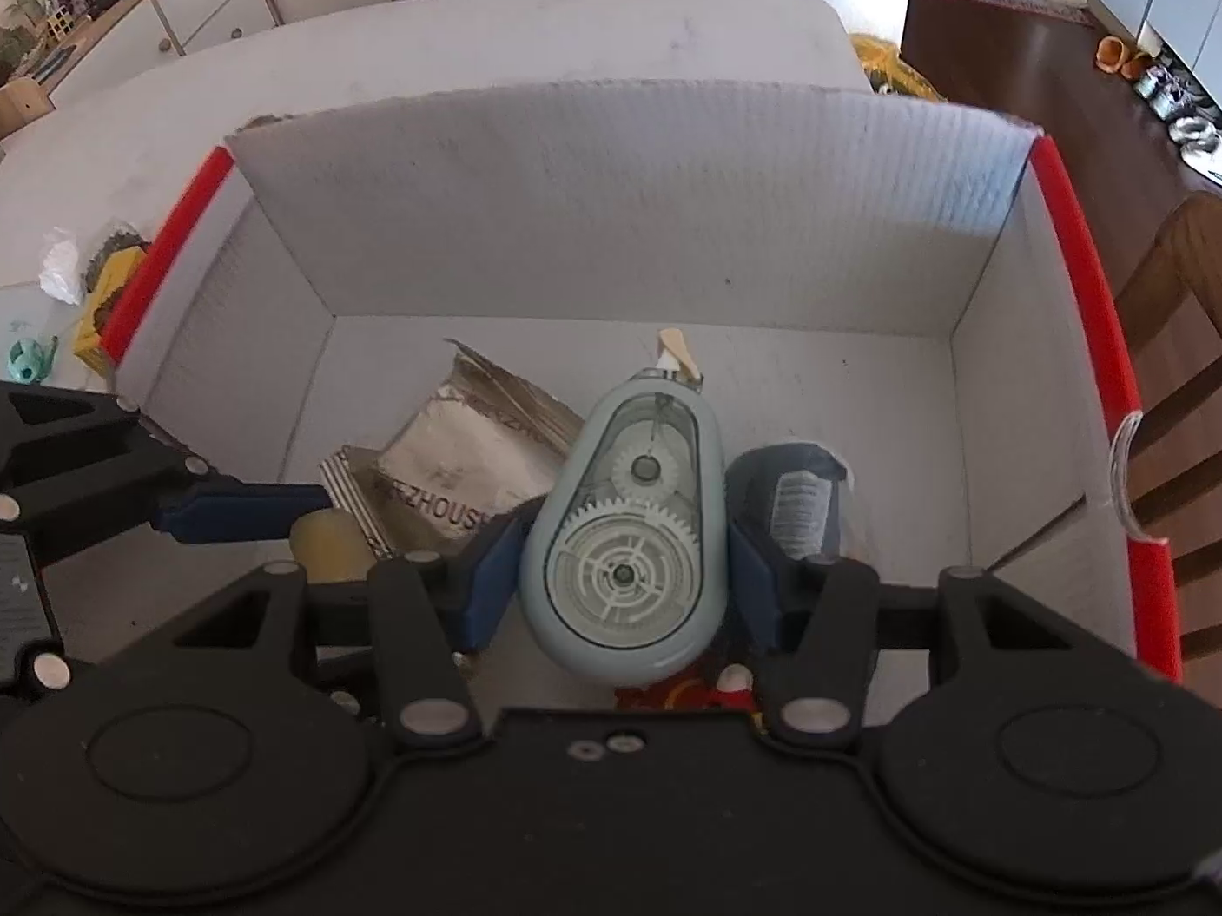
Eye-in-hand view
Q1. Locate a pale blue correction-tape dispenser and estimate the distance from the camera (cm). Not visible? Then just say missing.
A1. 624,535, 13cm

